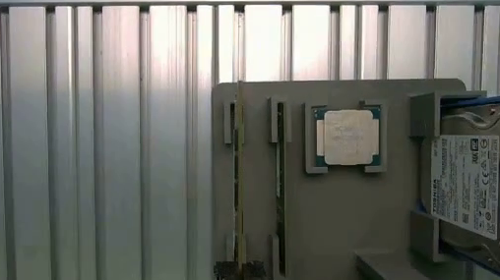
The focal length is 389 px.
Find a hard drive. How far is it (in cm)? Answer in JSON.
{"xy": [472, 186], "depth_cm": 24.2}
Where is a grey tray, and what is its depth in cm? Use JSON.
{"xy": [320, 241], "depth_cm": 31.9}
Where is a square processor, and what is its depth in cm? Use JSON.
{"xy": [346, 137], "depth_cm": 30.2}
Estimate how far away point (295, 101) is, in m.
0.315
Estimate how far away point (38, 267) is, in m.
0.332
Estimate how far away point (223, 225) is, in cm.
32.3
